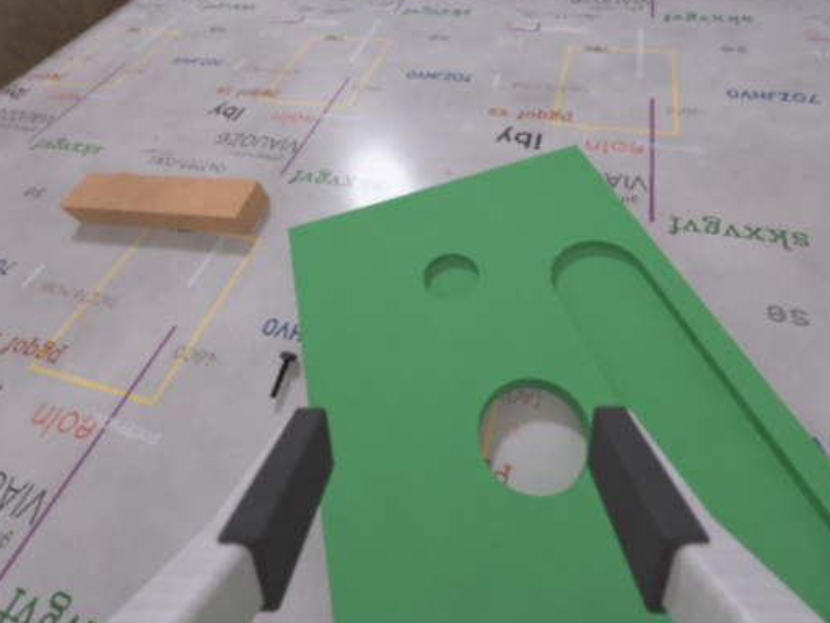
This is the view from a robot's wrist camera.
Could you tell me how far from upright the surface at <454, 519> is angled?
Roughly 90°
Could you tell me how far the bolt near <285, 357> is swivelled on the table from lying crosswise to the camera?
Roughly 79°
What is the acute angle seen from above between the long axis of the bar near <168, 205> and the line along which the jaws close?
Roughly 9°
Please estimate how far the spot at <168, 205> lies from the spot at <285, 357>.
Roughly 12 cm
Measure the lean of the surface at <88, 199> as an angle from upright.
Roughly 88°
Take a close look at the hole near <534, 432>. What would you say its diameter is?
Roughly 4 cm
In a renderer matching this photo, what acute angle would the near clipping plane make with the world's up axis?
Roughly 59°
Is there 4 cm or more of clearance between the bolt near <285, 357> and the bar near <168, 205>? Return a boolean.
True
